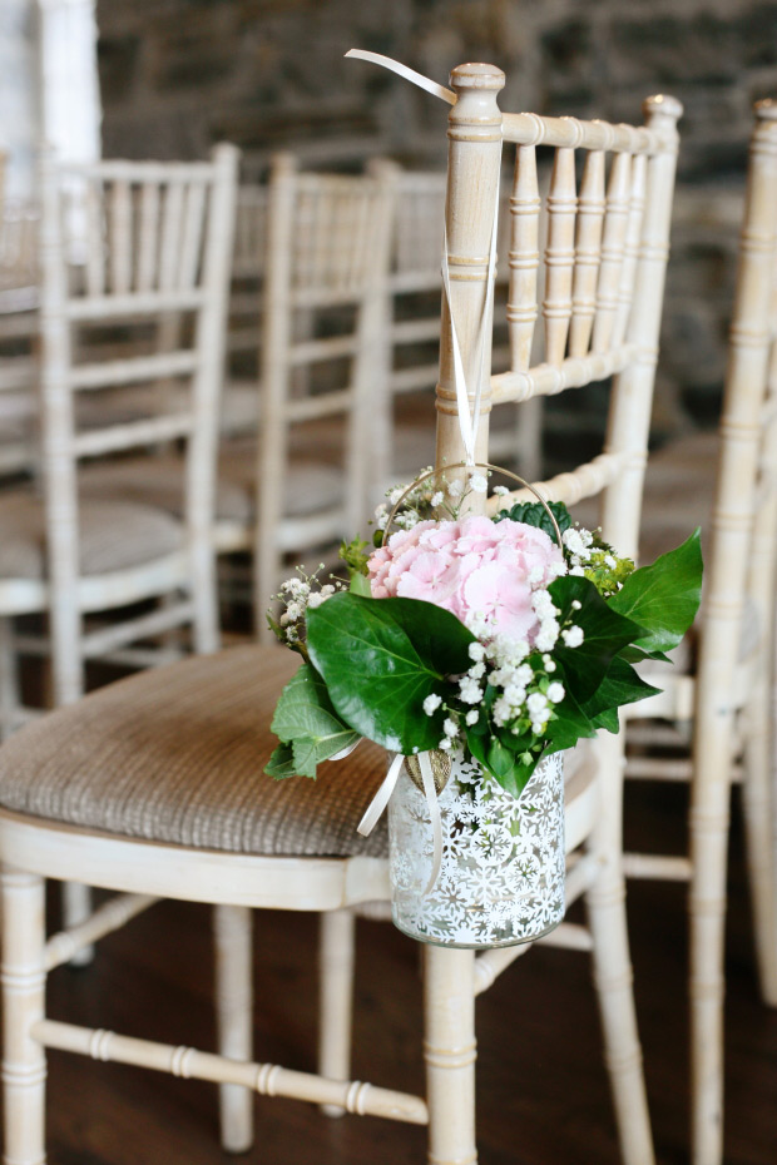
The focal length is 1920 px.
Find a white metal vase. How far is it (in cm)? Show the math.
Pixel: (479, 858)
Opposite edges: (404, 931), (562, 778)
Apparent span = √((562 - 404)² + (931 - 778)²) = 220 px
True span ≈ 12.3 cm
Depth = focal length × true span / apparent span = 1920 × 12.3 / 220 = 107.3 cm
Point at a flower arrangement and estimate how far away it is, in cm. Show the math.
Pixel: (476, 636)
Opposite edges: (285, 689), (698, 591)
Apparent span = √((698 - 285)² + (689 - 591)²) = 424 px
True span ≈ 22.6 cm
Depth = focal length × true span / apparent span = 1920 × 22.6 / 424 = 102.3 cm
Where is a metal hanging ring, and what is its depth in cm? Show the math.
Pixel: (474, 467)
Opposite edges: (406, 489), (545, 499)
Apparent span = √((545 - 406)² + (499 - 489)²) = 139 px
True span ≈ 7.7 cm
Depth = focal length × true span / apparent span = 1920 × 7.7 / 139 = 106.4 cm
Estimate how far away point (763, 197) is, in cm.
148.4
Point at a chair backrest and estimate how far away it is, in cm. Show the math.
Pixel: (574, 302)
Opposite edges: (499, 70), (618, 866)
Apparent span = √((618 - 499)² + (866 - 70)²) = 805 px
True span ≈ 52.7 cm
Depth = focal length × true span / apparent span = 1920 × 52.7 / 805 = 125.7 cm
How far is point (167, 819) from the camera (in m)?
1.260
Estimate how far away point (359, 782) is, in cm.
126.2
